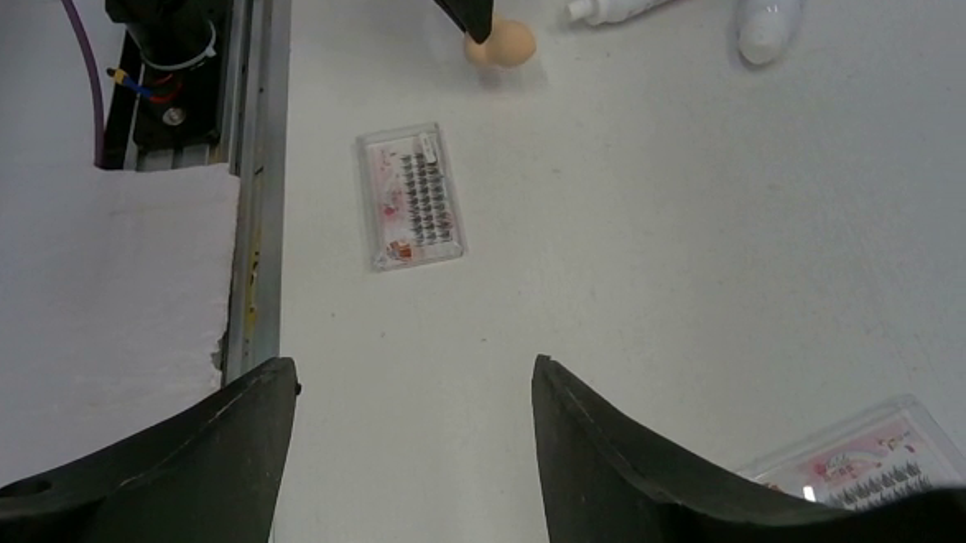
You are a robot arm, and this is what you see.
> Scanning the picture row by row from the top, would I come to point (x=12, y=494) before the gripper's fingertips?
no
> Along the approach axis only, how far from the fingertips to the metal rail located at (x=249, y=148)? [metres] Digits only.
0.339
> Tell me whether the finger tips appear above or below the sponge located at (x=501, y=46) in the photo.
below
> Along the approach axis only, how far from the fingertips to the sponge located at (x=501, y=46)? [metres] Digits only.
0.371
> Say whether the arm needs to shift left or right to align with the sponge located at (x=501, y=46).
right
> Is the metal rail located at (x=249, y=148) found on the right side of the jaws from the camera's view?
no
